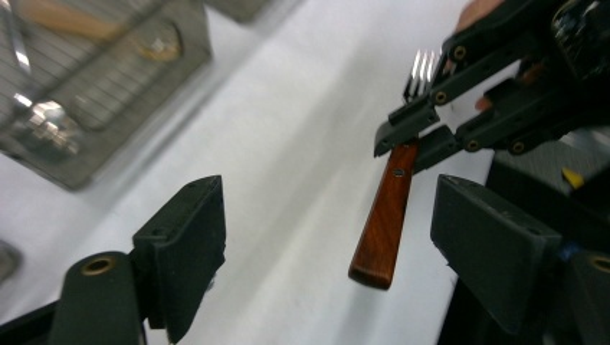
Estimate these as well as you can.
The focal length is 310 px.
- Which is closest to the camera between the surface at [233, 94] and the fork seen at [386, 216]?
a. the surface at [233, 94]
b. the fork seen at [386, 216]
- b
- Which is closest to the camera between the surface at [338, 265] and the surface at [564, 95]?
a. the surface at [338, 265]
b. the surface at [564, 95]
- b
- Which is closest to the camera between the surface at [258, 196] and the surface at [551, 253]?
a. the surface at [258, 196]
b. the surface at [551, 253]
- b
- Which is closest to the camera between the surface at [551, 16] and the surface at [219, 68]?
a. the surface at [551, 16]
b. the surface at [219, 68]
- a
